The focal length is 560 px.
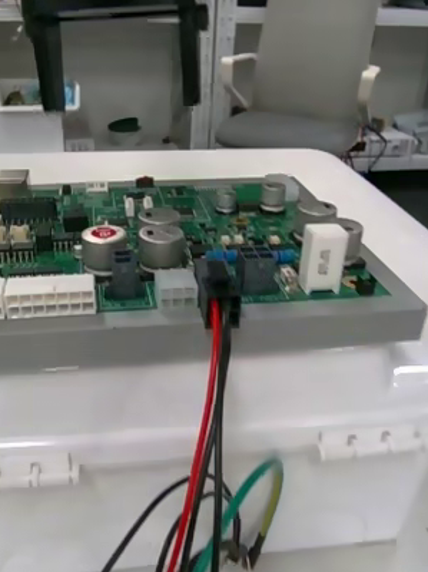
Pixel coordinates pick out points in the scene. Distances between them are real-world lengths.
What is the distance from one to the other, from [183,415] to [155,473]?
0.034 m

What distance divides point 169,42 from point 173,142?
0.486m

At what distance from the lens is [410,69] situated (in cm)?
321.1

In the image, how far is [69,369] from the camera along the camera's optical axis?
0.203m

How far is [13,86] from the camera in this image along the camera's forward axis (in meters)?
2.554

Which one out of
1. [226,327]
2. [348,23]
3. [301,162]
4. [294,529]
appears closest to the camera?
[226,327]

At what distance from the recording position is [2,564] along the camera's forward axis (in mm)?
246

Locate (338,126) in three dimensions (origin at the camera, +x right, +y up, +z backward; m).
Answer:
(0.473, 0.602, -2.222)

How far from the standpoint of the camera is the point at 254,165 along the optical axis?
90.6cm

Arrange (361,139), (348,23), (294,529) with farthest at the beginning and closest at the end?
(361,139)
(348,23)
(294,529)

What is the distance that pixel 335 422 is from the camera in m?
0.231

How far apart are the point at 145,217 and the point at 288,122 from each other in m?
2.117

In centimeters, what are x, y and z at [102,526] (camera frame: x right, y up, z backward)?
(-5.0, -10.8, -24.2)

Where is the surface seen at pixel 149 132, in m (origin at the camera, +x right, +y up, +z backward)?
(-0.348, 0.815, -3.074)

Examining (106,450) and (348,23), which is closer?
(106,450)

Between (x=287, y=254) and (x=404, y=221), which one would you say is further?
(x=404, y=221)

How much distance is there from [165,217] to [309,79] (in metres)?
2.227

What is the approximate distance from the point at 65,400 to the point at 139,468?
0.046 meters

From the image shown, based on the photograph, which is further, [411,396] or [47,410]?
[411,396]

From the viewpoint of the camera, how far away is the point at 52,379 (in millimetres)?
204

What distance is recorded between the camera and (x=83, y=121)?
2.856 meters

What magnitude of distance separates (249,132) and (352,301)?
2.013 m

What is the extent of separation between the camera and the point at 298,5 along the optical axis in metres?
2.264
